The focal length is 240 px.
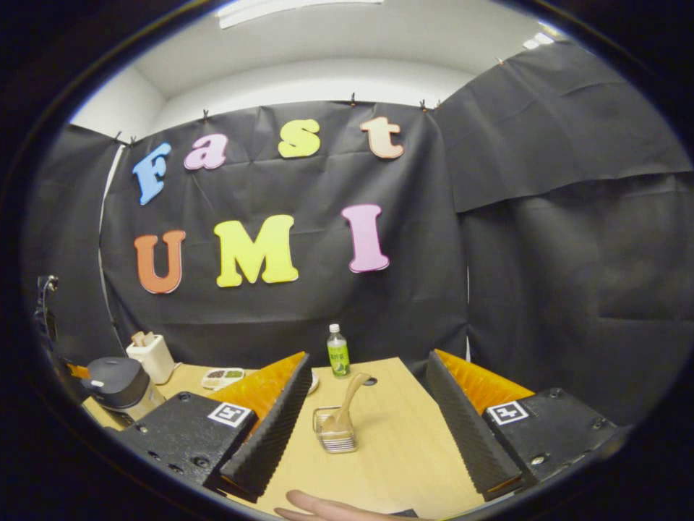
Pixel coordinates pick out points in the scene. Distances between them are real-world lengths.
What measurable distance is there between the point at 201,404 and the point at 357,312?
0.847m

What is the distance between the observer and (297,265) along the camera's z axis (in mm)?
878

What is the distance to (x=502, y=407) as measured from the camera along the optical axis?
0.057m

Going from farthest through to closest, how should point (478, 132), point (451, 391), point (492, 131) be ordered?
point (478, 132) → point (492, 131) → point (451, 391)

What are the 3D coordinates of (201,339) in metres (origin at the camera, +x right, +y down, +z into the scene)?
(-0.622, 0.371, 0.784)

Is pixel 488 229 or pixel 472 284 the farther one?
pixel 472 284

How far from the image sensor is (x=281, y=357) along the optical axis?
33.34 inches

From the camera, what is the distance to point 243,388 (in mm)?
91

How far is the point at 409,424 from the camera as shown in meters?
0.367

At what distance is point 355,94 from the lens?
3.040 feet

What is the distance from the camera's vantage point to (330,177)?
90.0 cm

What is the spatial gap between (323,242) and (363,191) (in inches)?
11.19

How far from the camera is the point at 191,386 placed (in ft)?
1.758

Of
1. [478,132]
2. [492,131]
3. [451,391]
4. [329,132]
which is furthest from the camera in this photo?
[329,132]

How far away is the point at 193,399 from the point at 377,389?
61.3cm

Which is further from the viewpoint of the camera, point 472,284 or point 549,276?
point 472,284

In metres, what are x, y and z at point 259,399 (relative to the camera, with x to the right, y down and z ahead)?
(-0.042, 0.072, 0.084)

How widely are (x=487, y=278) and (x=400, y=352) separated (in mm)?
500

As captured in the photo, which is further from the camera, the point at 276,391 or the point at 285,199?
the point at 285,199

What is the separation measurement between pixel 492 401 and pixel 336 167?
98.3 centimetres

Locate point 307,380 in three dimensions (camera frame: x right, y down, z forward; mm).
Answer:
(-26, 85, 127)

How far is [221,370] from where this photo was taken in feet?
2.207

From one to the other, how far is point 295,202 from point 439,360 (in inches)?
34.72
